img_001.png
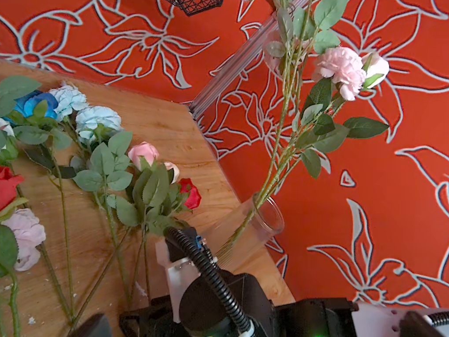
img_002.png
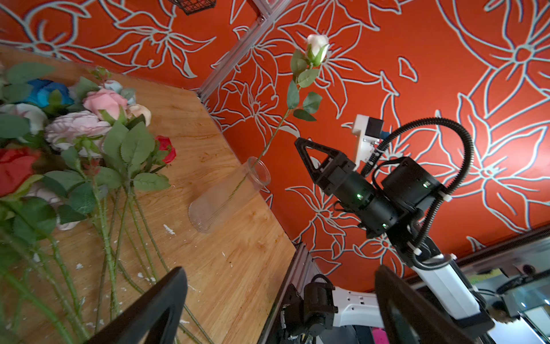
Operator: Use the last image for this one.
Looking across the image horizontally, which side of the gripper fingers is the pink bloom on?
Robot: Left.
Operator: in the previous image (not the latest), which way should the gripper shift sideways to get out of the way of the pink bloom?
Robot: Left.
